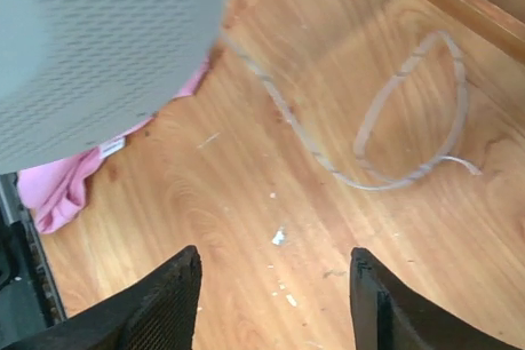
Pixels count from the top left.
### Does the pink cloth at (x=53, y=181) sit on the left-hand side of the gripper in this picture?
Yes

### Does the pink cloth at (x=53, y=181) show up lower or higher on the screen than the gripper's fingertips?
In the picture, the pink cloth at (x=53, y=181) appears higher than the gripper's fingertips.

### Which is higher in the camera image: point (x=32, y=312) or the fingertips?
The fingertips are higher in the camera image.

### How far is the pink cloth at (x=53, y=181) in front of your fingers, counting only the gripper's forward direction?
The fingertips would draw even with the pink cloth at (x=53, y=181) after a forward move of 199 millimeters.

